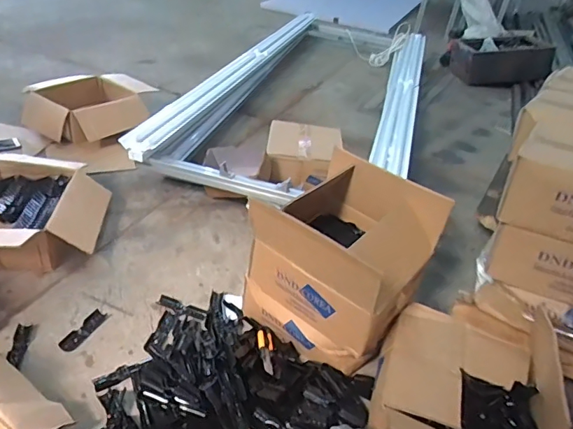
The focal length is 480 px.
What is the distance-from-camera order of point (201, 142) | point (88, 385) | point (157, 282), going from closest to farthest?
1. point (88, 385)
2. point (157, 282)
3. point (201, 142)

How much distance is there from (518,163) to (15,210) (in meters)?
1.210

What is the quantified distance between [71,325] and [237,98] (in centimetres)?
129.8

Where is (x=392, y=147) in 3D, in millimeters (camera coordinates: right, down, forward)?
(365, -234, 1681)

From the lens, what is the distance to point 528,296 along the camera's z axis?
1.001m

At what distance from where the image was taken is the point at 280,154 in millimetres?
1638

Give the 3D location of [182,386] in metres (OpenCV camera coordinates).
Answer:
(-0.205, 0.340, 0.937)

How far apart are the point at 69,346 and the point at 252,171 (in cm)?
80.1

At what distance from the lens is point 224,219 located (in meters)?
1.532

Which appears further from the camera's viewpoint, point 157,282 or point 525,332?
point 157,282

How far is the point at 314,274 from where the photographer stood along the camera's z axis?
951 millimetres

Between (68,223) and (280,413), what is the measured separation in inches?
28.01

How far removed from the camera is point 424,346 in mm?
1021

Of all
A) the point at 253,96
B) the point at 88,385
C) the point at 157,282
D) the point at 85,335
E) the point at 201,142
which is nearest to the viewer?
the point at 88,385

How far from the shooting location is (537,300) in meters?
0.989

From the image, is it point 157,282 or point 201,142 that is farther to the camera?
point 201,142

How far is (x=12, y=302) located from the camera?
1.109 metres

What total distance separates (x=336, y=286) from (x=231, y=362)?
27.6cm

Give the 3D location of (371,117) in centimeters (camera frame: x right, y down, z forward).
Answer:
(40.2, -46.3, 229.8)

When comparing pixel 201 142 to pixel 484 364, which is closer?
pixel 484 364

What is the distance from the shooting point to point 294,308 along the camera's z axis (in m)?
1.034

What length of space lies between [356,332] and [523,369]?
380 mm

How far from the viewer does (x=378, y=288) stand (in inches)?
33.72
